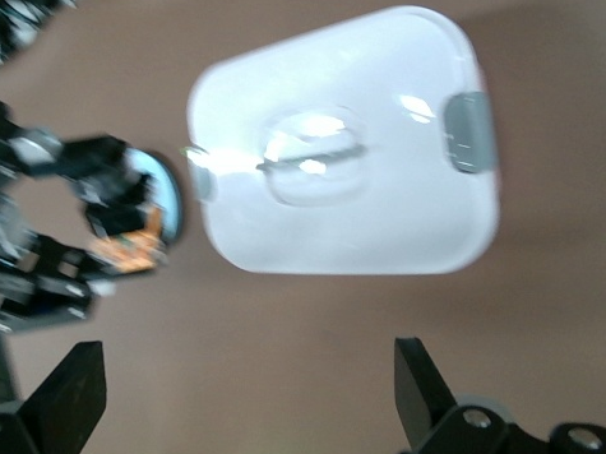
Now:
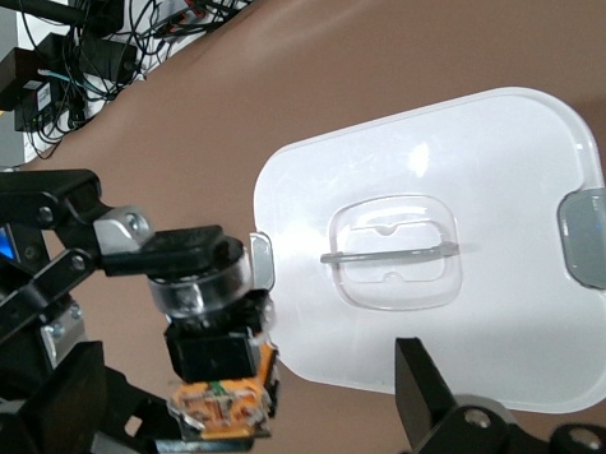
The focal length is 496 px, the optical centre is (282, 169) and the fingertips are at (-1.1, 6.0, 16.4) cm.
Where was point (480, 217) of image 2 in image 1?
[383, 122]
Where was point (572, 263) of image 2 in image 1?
[450, 156]
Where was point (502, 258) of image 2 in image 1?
[400, 155]
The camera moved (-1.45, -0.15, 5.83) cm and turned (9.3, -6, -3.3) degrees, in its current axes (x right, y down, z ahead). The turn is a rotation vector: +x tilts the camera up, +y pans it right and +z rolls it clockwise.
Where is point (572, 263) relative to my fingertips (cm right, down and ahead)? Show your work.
Match in image 1: (450, 156)
Lens distortion: small
Corrected for the turn = (450, 156) rotated by (-9.3, 6, 3.3) degrees = (511, 250)
Parallax in x = 511 - 572 = -61 px
Pixels from centre = 511 - 282 = 229 px
Depth = (focal length · move right - pixels from centre · move ahead) / parallax = (496 · (-1.45) - 229 · 5.83) / (-61) = (-719.2 - 1335.07) / (-61) = -2054.27 / (-61) = 33.7 cm
Right of the camera ≈ 19.9 cm
Down from the camera ≈ 6.5 cm
Offset = (right, down, depth) - fingertips = (19.9, 6.5, 33.7) - (-1.1, 6.0, 16.4) = (21.0, 0.5, 17.3) cm
Would the fingertips close on that exact spot? no
